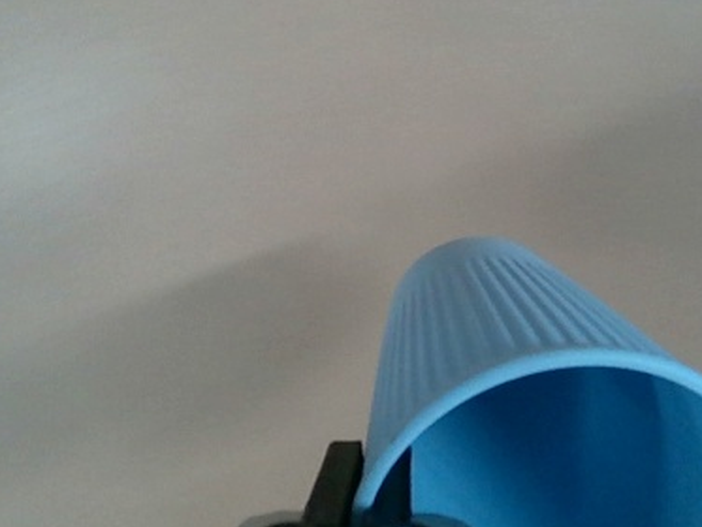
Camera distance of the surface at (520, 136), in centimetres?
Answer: Roughly 34.1 cm.
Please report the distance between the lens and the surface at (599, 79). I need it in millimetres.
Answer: Roughly 334 mm.
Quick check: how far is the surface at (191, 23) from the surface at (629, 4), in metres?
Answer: Roughly 0.200 m.
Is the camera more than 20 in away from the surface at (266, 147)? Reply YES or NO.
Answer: NO.
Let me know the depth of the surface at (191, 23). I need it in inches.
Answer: Roughly 12.7 in.
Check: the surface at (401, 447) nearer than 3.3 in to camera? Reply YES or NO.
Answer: NO.
